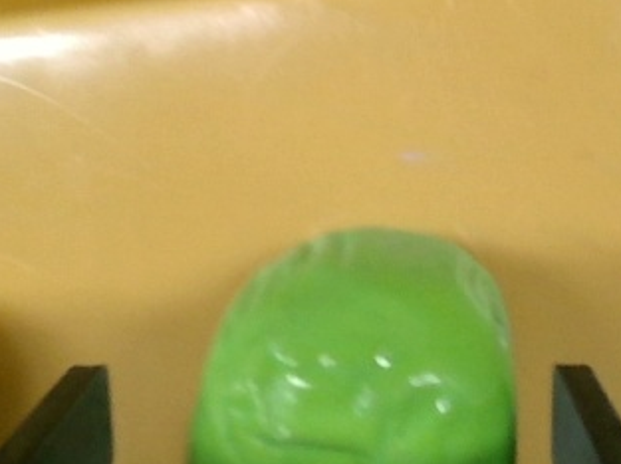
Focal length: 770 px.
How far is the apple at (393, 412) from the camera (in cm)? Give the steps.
Actual size ≈ 5.6 cm
Edge pixels: (195, 412), (514, 412)
Apparent size = 514 - 195 = 319 px
Depth = focal length · actual size / apparent size = 770 · 5.6 / 319 = 13.5 cm
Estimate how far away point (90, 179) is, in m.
0.198
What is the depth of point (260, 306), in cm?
13.9
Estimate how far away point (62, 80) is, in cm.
20.0
